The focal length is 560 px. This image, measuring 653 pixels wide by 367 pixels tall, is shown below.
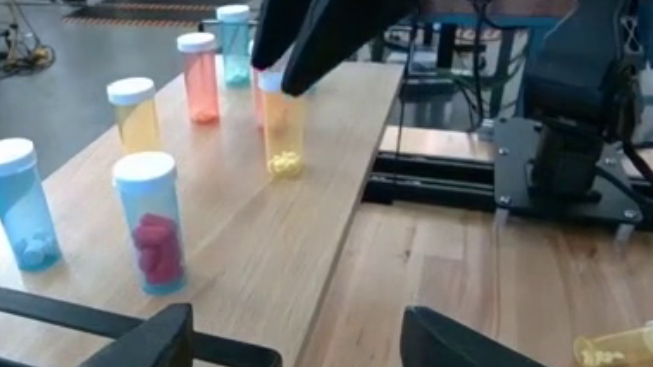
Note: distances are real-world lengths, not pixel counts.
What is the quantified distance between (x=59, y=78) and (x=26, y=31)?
802 mm

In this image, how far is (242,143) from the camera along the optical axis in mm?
378

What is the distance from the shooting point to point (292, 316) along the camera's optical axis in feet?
0.764

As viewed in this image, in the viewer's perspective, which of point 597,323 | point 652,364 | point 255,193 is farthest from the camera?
point 597,323

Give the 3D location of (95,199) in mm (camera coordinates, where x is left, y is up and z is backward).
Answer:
(135, -9, -314)

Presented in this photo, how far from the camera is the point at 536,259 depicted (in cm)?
50.7

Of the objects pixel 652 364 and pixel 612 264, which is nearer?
pixel 652 364

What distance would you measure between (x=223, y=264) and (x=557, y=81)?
0.374m

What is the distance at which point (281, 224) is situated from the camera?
0.965 feet

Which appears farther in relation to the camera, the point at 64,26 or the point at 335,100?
the point at 64,26

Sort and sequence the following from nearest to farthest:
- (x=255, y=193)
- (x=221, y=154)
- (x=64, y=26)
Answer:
(x=255, y=193) → (x=221, y=154) → (x=64, y=26)

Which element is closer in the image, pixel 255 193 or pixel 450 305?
pixel 255 193

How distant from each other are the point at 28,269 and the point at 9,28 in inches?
154.25

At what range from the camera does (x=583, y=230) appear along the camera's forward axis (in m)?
0.545

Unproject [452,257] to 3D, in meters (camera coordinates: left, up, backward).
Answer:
(-0.109, -0.066, -0.505)

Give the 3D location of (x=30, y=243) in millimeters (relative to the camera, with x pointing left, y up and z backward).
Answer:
(142, -28, -251)

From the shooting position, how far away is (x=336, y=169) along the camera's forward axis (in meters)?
0.347

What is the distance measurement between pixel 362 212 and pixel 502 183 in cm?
13.9

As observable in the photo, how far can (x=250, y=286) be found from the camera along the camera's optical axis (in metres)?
0.249

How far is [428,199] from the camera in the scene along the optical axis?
1.900ft

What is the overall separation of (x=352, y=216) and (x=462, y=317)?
18.0cm

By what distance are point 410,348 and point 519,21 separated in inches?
55.61

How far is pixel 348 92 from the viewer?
458 mm
